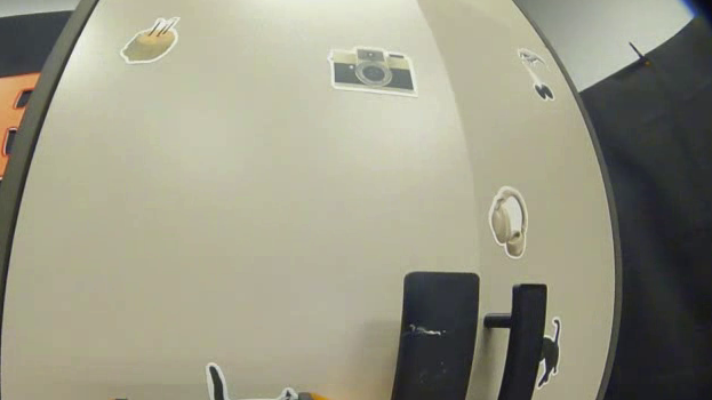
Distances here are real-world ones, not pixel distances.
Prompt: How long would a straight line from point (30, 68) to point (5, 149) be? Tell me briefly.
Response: Close to 10.6 inches.

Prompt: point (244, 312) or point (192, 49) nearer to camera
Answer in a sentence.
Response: That's point (244, 312).

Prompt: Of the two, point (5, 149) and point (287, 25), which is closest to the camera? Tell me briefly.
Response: Point (287, 25), it seems.

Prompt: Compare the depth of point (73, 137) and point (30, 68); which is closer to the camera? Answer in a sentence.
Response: The nearer one is point (73, 137).

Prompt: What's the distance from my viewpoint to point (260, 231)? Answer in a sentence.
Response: It's about 6.9 inches away.

